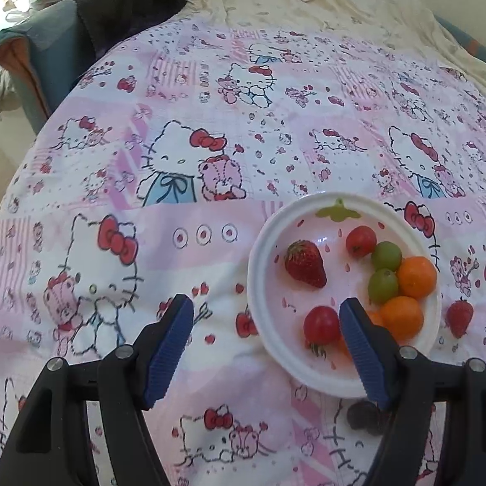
Is the strawberry near (304, 263) wider than 2 centimetres across?
1: Yes
2: No
1: Yes
Toward the white plate near (263, 237), how far does the strawberry near (304, 263) need to go in each camera direction: left/right, up/down, forward/back?
1: 3.4 centimetres to the left, then 2.2 centimetres up, then 0.8 centimetres forward
2: 3.4 centimetres to the left, then 2.2 centimetres down, then 0.8 centimetres forward
3: 3.4 centimetres to the right, then 2.2 centimetres up, then 0.8 centimetres forward
4: 3.4 centimetres to the right, then 2.2 centimetres down, then 0.8 centimetres forward
1: 3.4 centimetres to the left, then 2.2 centimetres up, then 0.8 centimetres forward
